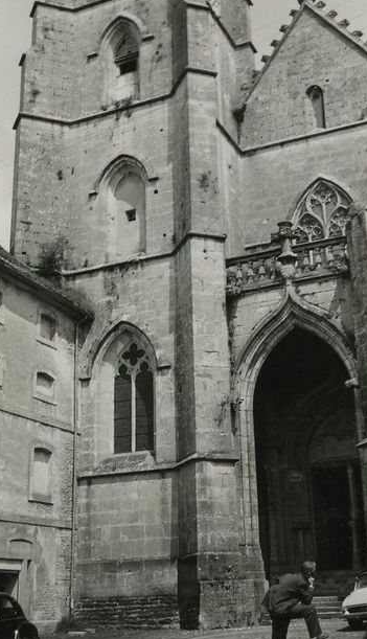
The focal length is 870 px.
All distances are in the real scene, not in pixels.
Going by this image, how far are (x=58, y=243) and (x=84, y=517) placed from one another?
8.07 metres

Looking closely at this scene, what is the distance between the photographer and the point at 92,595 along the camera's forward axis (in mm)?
21615

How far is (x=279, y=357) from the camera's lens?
2369 centimetres

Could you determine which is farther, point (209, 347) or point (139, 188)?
point (139, 188)

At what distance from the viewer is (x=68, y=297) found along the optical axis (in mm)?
24309

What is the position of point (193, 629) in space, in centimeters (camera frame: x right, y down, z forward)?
(23, 670, 1899)

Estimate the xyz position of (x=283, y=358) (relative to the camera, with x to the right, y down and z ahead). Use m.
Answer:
(2.73, 1.05, 23.78)

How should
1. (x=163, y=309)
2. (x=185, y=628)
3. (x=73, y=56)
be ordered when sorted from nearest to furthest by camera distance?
1. (x=185, y=628)
2. (x=163, y=309)
3. (x=73, y=56)

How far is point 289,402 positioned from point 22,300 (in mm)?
7817

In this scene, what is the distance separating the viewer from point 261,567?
20.1 meters

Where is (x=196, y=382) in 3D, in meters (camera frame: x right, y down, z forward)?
(0.30, 1.50, 20.94)

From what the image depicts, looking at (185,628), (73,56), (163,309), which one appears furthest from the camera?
(73,56)

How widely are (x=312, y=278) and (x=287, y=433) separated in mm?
4927

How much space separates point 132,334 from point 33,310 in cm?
281

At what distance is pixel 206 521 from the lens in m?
19.7

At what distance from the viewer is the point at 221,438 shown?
20.6 meters

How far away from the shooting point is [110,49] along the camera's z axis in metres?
27.7

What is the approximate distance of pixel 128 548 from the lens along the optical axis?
21.6 meters

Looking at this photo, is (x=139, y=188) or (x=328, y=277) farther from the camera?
(x=139, y=188)

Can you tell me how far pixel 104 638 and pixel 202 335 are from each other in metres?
7.30

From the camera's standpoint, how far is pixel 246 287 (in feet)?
72.1

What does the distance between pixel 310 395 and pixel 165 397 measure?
4344 mm

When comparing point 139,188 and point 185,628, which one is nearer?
point 185,628
